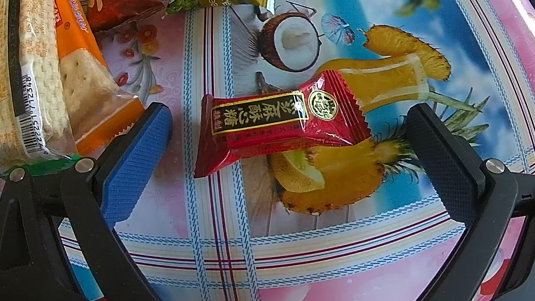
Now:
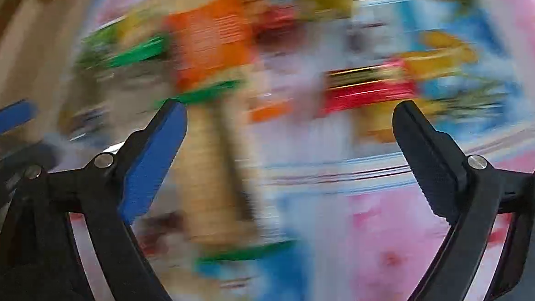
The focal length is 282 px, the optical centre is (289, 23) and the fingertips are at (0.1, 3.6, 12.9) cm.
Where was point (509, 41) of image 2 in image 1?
[490, 45]
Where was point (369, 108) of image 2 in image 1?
[282, 155]
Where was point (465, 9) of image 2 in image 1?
out of view
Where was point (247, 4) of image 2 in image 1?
out of view
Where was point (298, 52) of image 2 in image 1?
[178, 56]
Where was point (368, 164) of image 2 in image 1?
[282, 245]
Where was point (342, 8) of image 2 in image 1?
out of view
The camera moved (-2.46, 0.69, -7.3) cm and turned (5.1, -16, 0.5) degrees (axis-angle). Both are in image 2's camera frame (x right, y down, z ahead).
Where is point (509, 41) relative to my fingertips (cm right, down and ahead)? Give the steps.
Match in image 1: (490, 45)
Lens distortion: too large to triangulate
Estimated depth ~ 16.1 cm
Right of the camera ~ 16.3 cm
Down from the camera ~ 1.3 cm
From the fingertips = (right, down, depth) - fingertips = (16.3, 1.3, 16.1) - (0.1, 3.6, 12.9) = (16.2, -2.3, 3.2) cm
Would closing now pinch that exact spot? no
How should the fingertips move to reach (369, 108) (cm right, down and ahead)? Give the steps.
Match in image 1: (282, 155)
Lens distortion: small
Corrected for the turn = (282, 155) rotated by (-5.1, 16, -0.5) degrees = (365, 192)
Parallax in y = 192 - 108 = 84 px
Pixels from centre = 192 - 23 = 169 px
Depth = (focal length * move down - pixels from centre * move ahead) / parallax = (282 * 0.69 - 169 * (-7.3)) / 84 = (194.58 - (-1233.7)) / 84 = 1428.28 / 84 = 17.0 cm
Right of the camera ~ 5.1 cm
Down from the camera ~ 5.4 cm
From the fingertips = (right, down, depth) - fingertips = (5.1, 5.4, 17.0) - (0.1, 3.6, 12.9) = (5.0, 1.8, 4.1) cm
Would closing now pinch that exact spot? no
